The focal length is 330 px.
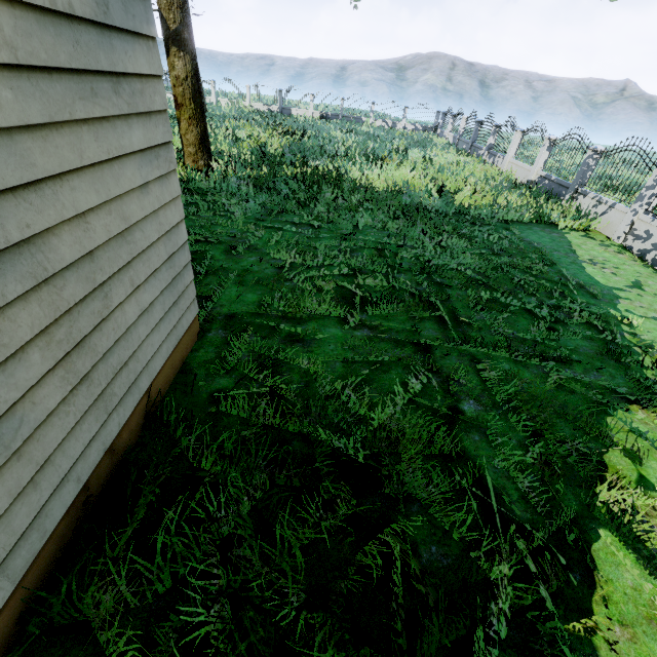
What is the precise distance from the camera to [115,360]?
268 cm

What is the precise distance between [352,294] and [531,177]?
14487 mm

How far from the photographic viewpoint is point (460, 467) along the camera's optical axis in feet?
11.0

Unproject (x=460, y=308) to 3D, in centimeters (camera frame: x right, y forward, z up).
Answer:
(239, 596, 36)

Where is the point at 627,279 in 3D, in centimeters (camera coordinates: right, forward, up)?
(726, 796, 118)

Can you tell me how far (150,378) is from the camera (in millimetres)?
3279

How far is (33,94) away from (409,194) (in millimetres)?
10994

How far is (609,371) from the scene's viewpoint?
16.2ft

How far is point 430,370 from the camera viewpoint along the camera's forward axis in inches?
177

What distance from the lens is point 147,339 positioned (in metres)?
3.15

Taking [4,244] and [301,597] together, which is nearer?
[4,244]

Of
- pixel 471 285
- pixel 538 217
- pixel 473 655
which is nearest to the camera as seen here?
pixel 473 655

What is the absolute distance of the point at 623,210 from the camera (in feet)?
34.0

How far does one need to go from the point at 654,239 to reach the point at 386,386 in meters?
10.4

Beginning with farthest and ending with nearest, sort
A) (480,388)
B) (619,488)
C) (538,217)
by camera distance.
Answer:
(538,217) > (480,388) > (619,488)

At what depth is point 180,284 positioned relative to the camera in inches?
147

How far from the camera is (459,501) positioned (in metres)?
3.06

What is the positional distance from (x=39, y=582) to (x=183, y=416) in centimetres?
147

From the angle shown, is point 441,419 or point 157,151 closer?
point 157,151

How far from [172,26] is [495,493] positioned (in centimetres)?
1257

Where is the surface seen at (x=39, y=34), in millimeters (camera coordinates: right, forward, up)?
(-1509, 1716, 1536)

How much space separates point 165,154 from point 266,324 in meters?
2.50

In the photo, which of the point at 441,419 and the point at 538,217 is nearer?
the point at 441,419
